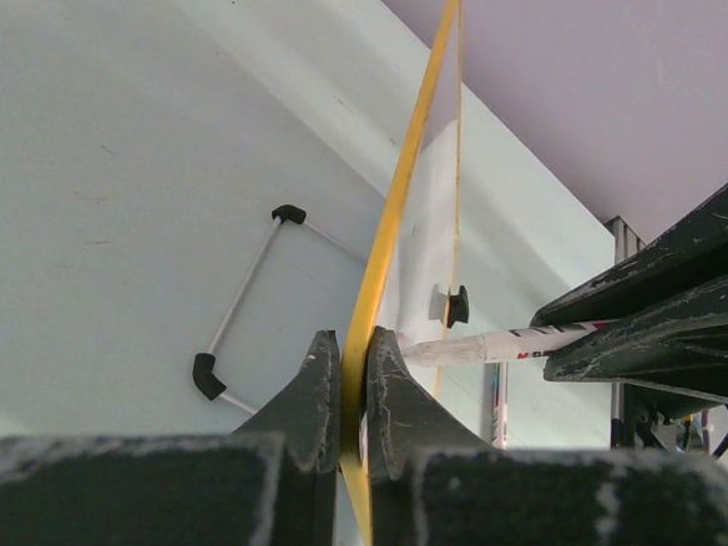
the spot at pixel column 670, row 208 depth (from camera):
74.9 centimeters
3D distance between the spot at pixel column 633, row 234 and the spot at pixel column 130, row 306:
71.1 centimeters
the spot at pixel column 176, row 90 depth:
40.0 centimeters
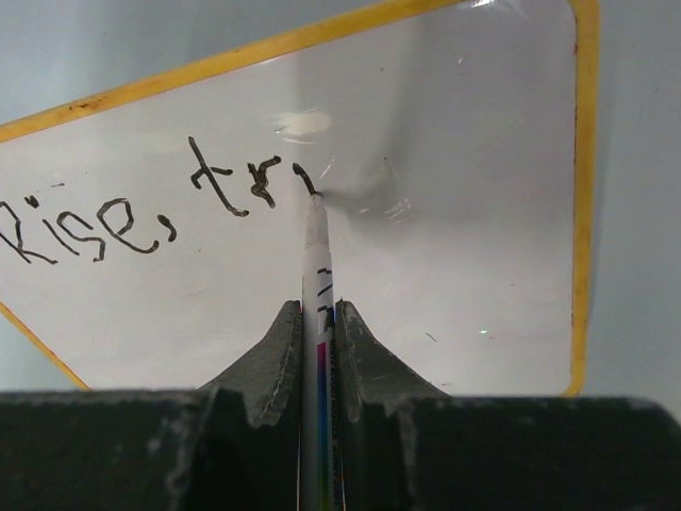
the spot at pixel column 458, row 101 depth (from camera):
14.5 centimeters
3D distance between the spot at pixel column 458, row 101 and the spot at pixel column 677, row 342:
19.9 centimeters
the spot at pixel column 271, row 66 depth:
14.5 centimeters
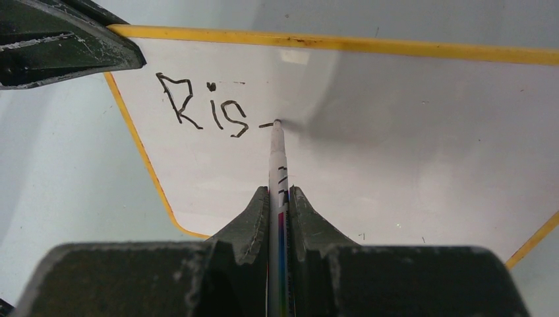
the spot at pixel column 114, row 59 depth (from camera):
16.6 centimeters
3D distance between the spot at pixel column 31, row 112 and the spot at pixel column 362, row 45:
45.4 centimeters
the spot at pixel column 362, row 45 depth:
13.9 centimeters
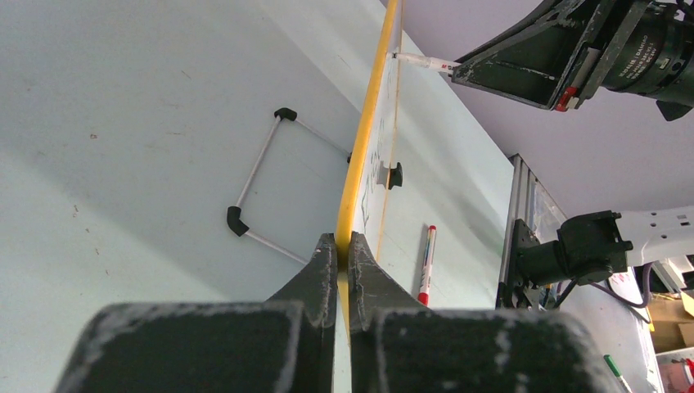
the spot at pixel column 81, row 97 depth (from camera):
26.3 centimeters
3D distance between the spot at pixel column 311, row 94 and the spot at pixel column 81, row 97:
23.4 centimeters
the spot at pixel column 311, row 94 depth:
43.1 centimeters
